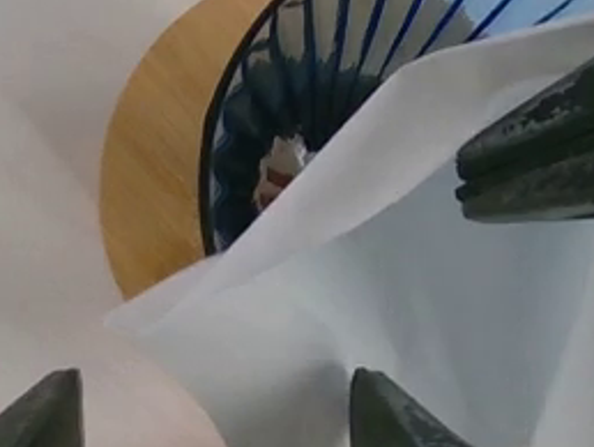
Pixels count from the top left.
Camera-wise, pixel column 196, row 305 or the white paper coffee filter at pixel column 489, row 330, which is closer? Reply in plain English. Answer: Pixel column 196, row 305 is nearer.
How far is the dark ribbed dripper at pixel column 399, row 33 away from the white paper coffee filter at pixel column 489, row 330? Reply in plain English. Answer: It comes to 6.4 cm.
Give me the depth of the dark ribbed dripper at pixel column 399, row 33. Reply in plain English. Answer: 18.4 cm from the camera.
Now determine: pixel column 420, row 88 or pixel column 185, row 79, which is farther from the camera? Reply in plain English. Answer: Pixel column 185, row 79 is farther.
Which has the lower depth value, pixel column 187, row 199 or pixel column 482, row 309? Reply in plain English. Answer: Pixel column 482, row 309, it seems.
does the camera sit more than 9.2 cm from pixel column 178, row 342
(Y/N) Answer: Y
Quick one: depth of pixel column 397, row 104? Reply in plain English. Answer: About 13.3 cm from the camera.
